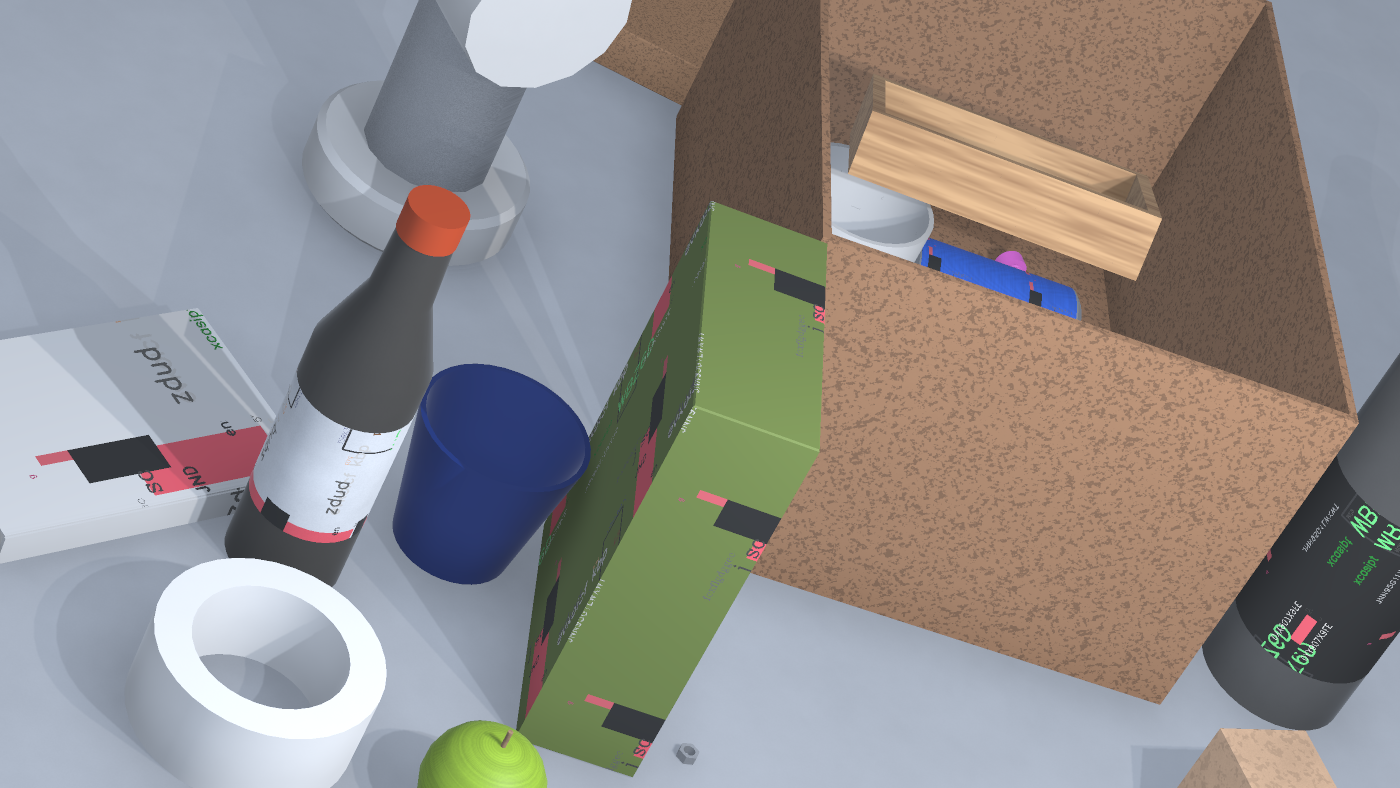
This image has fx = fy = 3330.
What depth does the camera see the box @ (677, 489) at? I need it in meters. Round it. Answer: about 1.5 m
What depth does the camera see the point at (553, 20) at? I need it in meters. Round it. Answer: about 1.8 m
What depth does the camera see the point at (1294, 99) at? I need it in meters. Round it. Answer: about 2.4 m
